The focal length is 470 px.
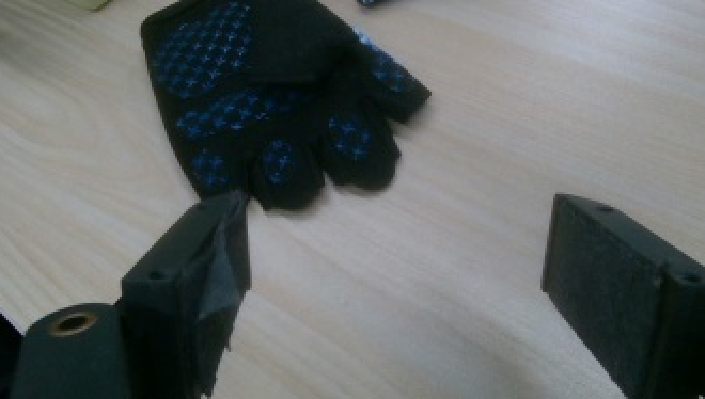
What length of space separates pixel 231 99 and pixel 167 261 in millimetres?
116

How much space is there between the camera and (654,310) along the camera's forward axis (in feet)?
0.217

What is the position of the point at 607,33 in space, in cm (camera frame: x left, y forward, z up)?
(-10.2, 18.4, 6.7)

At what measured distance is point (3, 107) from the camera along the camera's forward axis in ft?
0.668

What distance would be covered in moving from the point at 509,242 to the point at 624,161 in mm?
50

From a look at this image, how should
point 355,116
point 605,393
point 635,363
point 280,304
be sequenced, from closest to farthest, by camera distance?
point 635,363
point 605,393
point 280,304
point 355,116

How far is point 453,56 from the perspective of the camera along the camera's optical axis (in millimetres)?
187

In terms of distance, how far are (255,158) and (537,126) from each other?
0.100m

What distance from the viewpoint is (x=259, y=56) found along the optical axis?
182mm

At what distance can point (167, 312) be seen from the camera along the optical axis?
66 mm

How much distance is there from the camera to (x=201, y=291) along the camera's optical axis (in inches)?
2.91

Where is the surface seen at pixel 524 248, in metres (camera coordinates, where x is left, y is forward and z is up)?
(-0.052, 0.141, -0.015)

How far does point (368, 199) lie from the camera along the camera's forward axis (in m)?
0.157

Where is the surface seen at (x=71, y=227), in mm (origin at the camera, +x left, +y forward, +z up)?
(101, 166, -10)

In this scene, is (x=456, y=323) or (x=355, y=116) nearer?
(x=456, y=323)

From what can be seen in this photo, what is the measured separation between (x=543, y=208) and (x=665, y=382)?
0.085m

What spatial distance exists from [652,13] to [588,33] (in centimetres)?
2.8

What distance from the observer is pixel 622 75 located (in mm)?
171

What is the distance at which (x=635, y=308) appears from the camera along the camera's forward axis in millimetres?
70

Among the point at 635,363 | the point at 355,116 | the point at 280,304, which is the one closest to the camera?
the point at 635,363

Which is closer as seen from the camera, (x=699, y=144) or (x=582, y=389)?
(x=582, y=389)

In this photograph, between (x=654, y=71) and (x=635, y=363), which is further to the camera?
(x=654, y=71)

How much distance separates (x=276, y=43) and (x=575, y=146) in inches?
4.62
